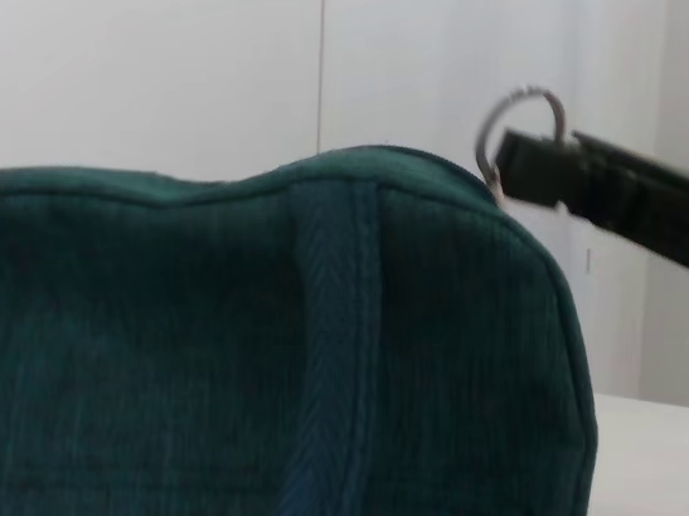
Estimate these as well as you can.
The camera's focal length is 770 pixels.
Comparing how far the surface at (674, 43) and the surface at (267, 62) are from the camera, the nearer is the surface at (267, 62).
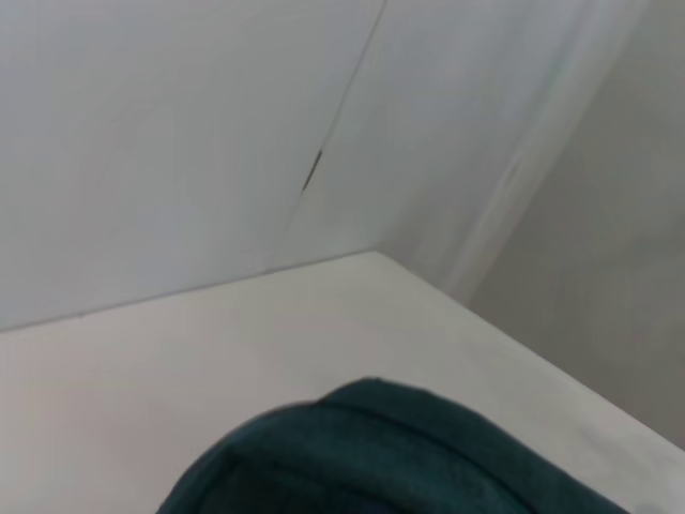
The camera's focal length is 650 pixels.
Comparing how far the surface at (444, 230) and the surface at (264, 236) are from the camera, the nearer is the surface at (264, 236).
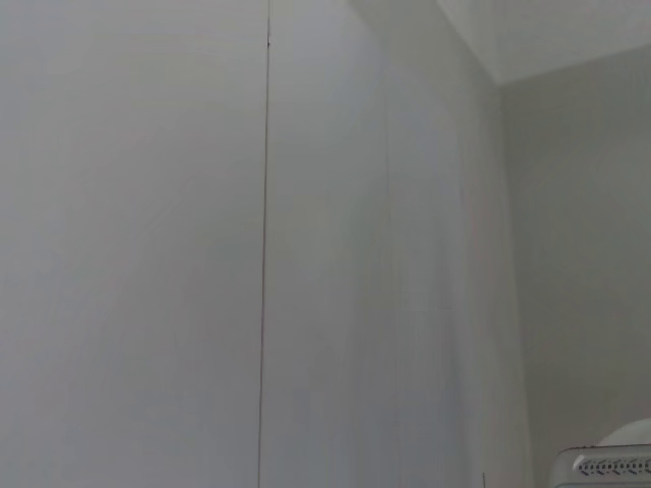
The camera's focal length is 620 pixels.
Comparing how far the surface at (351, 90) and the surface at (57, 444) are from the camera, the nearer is the surface at (57, 444).
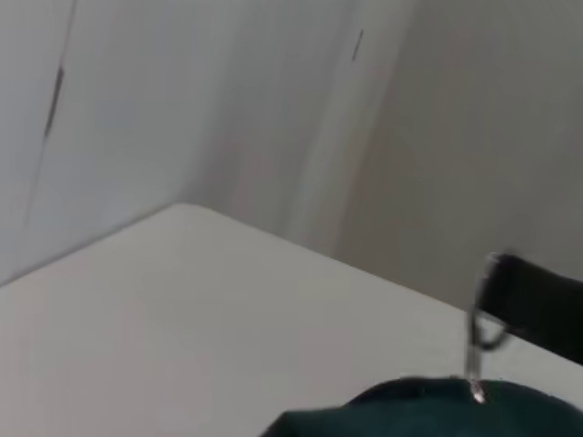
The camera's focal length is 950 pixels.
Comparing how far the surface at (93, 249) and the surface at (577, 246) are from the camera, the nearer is the surface at (93, 249).
